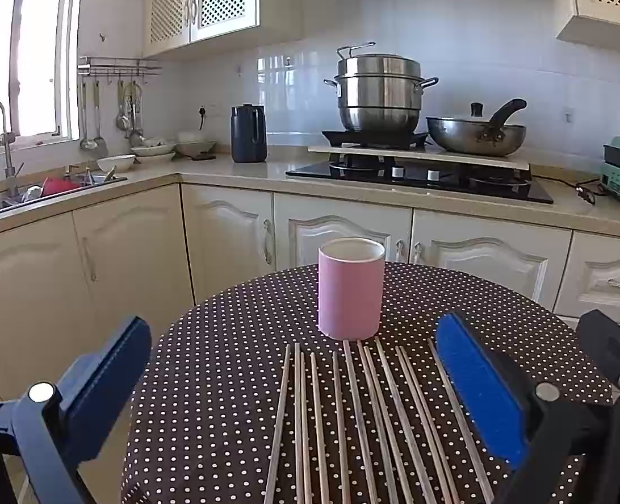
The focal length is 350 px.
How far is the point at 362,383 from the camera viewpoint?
0.358 m

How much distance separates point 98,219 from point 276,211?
0.550m

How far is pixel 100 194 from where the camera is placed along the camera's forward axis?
0.905m

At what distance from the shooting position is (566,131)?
3.262ft

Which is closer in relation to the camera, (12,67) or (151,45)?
(12,67)

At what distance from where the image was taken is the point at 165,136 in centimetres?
168.8

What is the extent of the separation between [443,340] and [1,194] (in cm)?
151.0

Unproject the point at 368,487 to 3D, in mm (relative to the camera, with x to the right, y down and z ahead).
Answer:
(49, 191, 233)

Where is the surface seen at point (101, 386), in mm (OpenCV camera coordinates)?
(-56, 38, 78)

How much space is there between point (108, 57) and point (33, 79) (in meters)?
0.393

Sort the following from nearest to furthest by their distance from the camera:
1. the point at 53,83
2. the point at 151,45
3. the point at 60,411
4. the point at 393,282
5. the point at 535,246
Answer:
the point at 60,411, the point at 393,282, the point at 535,246, the point at 53,83, the point at 151,45

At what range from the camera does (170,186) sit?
1142mm

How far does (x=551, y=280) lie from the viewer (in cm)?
70.4

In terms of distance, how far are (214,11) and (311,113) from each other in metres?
0.638

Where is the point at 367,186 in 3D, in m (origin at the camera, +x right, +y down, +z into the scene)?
(0.151, -0.169, 0.891)

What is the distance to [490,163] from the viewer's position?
31.58 inches

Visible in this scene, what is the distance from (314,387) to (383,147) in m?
0.818

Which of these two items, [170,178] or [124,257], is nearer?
[124,257]

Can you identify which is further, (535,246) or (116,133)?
(116,133)

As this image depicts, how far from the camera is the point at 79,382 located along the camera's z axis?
0.074 metres

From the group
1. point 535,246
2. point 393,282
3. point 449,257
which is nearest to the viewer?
point 393,282

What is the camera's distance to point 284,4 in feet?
3.895

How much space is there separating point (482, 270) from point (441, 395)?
21.55 inches
